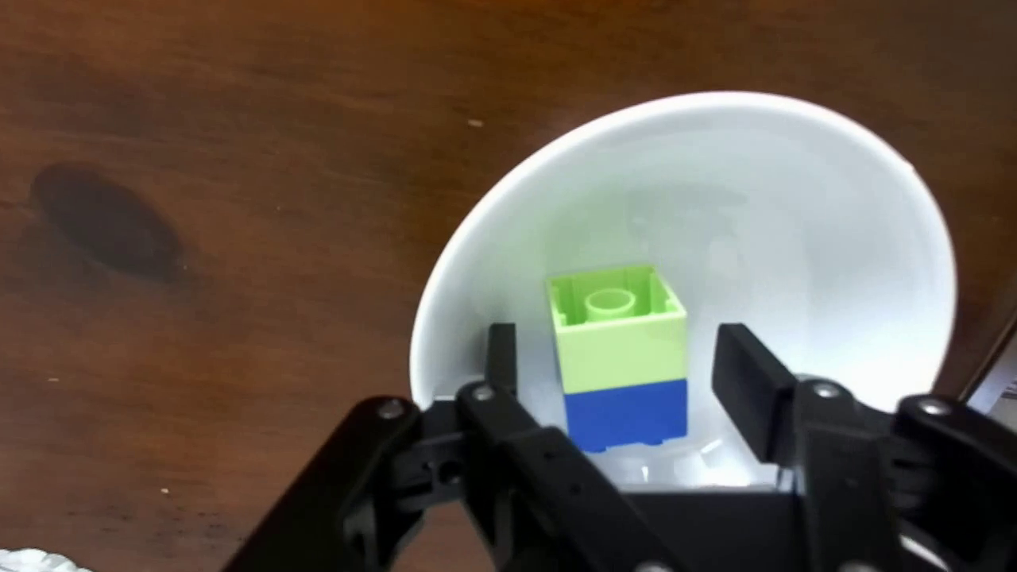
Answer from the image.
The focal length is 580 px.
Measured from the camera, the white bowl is 142 millimetres away.
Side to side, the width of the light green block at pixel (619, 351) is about 32 millimetres.
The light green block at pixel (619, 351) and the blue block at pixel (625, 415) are 18 millimetres apart.
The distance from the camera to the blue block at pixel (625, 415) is 147 millimetres.
